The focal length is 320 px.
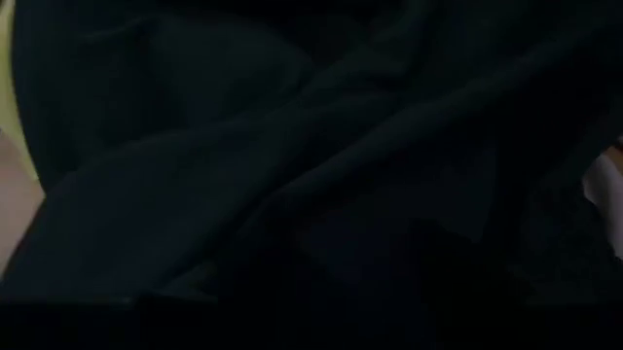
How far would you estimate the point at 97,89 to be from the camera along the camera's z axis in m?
0.130

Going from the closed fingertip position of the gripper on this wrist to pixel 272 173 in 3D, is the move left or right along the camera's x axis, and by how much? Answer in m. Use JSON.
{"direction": "left", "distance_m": 0.024}

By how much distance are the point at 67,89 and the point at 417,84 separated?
14.4 cm

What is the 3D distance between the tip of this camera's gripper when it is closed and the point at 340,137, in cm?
3.3

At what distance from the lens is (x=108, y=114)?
13.1cm

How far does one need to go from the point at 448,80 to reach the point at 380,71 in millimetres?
28

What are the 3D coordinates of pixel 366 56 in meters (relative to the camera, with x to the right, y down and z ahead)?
(0.023, -0.052, 0.136)

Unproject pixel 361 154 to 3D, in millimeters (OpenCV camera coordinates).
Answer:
(16, -8, 108)

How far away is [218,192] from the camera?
4.20 inches

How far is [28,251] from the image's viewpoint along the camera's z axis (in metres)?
0.105

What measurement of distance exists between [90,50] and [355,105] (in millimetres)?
113

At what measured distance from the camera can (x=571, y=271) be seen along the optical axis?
0.108 metres

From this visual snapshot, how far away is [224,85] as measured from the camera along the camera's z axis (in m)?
0.135

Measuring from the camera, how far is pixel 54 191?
113mm

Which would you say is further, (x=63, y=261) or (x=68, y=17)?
(x=68, y=17)

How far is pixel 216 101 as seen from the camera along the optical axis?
0.133 metres

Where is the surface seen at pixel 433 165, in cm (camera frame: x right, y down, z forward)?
(4.3, -0.4, 11.3)

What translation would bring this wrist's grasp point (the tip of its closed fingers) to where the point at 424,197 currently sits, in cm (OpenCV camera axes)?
(2.8, -1.1, 0.1)

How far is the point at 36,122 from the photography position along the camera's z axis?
12.3 cm

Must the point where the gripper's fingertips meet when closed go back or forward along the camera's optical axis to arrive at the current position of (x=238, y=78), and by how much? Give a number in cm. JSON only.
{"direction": "forward", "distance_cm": 2.6}

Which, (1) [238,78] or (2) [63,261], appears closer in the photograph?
(2) [63,261]

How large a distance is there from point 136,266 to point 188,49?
9.4 centimetres

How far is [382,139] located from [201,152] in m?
0.063

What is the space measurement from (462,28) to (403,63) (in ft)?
0.096
